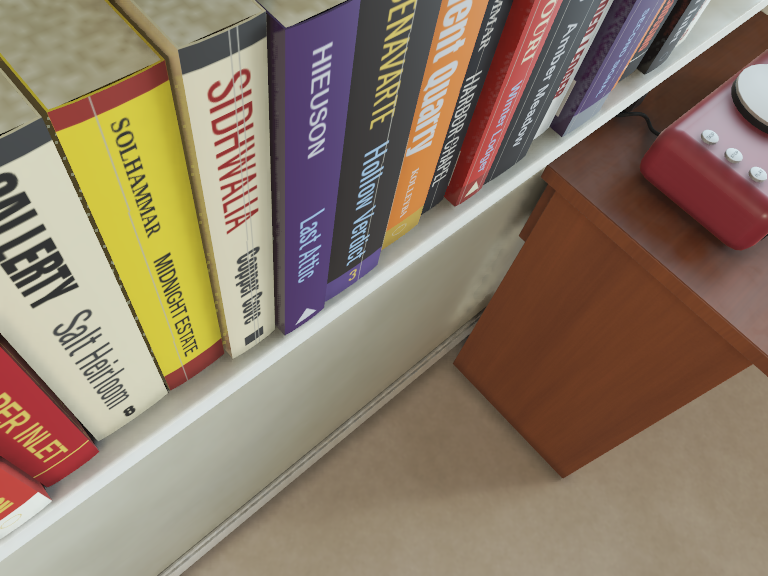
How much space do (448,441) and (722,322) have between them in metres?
0.765

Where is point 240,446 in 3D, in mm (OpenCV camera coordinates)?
(-216, 238, 968)

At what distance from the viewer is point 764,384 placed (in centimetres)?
169.5

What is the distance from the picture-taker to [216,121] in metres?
0.176

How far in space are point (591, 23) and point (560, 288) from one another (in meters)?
0.820

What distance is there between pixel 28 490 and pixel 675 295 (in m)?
0.870

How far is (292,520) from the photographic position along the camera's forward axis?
1.374 m

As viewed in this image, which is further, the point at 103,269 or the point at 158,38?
the point at 103,269

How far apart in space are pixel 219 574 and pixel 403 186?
1.228 metres

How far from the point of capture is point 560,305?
3.749 ft

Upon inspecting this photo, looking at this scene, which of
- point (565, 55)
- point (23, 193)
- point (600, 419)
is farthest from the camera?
point (600, 419)

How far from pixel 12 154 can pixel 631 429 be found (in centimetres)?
120.9

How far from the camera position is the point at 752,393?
1677 millimetres

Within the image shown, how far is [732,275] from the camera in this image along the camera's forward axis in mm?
912

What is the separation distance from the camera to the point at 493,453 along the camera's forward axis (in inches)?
59.25

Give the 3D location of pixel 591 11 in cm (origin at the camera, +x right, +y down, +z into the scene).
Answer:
(9.8, -13.0, 30.4)

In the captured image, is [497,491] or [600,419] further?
[497,491]

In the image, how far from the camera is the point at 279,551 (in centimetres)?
134.1

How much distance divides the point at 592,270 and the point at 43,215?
0.963 m

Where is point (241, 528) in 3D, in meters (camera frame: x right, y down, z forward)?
(-0.299, 0.505, 1.353)

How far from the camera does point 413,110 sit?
24.6cm

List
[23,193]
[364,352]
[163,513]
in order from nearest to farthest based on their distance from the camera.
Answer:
[23,193] → [163,513] → [364,352]

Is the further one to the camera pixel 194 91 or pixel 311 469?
pixel 311 469
